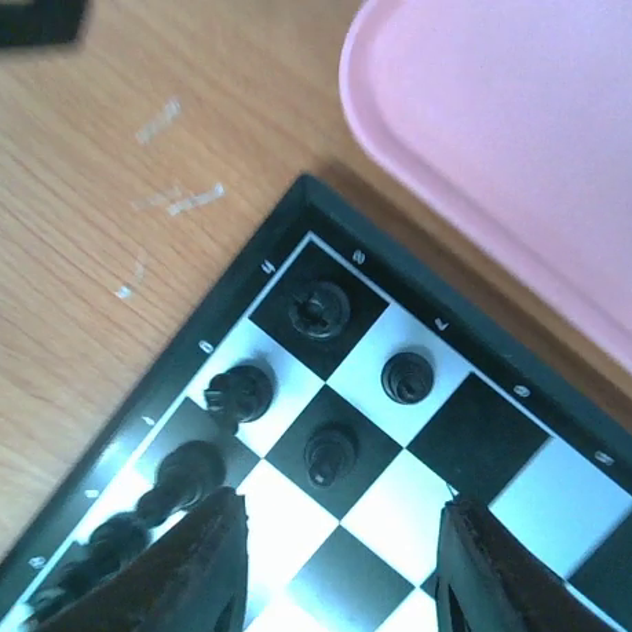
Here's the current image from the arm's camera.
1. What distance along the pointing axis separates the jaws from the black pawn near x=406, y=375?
68 mm
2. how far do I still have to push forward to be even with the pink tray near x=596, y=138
108 mm
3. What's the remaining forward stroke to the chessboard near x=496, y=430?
63 mm
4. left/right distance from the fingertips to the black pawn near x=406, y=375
17 mm right
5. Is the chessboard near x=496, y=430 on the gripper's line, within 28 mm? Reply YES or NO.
NO
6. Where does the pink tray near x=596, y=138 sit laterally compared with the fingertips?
77 mm right
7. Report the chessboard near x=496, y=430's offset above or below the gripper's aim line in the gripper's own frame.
26 mm down
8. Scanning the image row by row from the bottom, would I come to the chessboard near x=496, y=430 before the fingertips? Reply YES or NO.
NO
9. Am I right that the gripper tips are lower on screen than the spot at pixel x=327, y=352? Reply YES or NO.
YES
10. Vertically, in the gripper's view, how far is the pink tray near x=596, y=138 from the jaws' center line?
53 mm up
